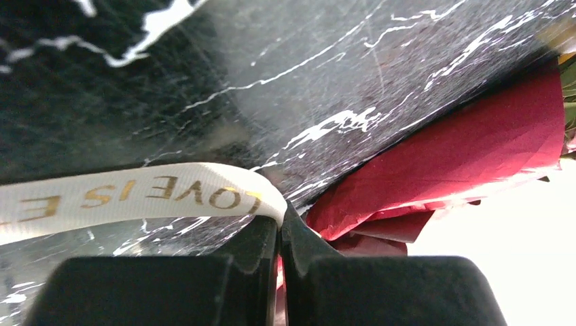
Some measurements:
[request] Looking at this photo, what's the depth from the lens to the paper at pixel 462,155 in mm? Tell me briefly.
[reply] Roughly 210 millimetres.
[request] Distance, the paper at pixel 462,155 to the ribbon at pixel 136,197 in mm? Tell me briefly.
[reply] About 215 millimetres, straight-line.
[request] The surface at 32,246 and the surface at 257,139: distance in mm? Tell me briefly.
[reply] Close to 70 millimetres.
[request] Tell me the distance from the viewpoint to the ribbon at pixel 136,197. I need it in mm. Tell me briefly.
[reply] Around 78 millimetres.
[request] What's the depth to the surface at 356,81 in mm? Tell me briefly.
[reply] Roughly 87 millimetres from the viewpoint.
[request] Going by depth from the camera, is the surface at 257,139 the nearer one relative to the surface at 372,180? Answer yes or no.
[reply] yes
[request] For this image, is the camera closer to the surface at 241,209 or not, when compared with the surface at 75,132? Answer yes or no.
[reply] no
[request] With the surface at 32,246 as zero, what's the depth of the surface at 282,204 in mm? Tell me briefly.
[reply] By about 41 millimetres.
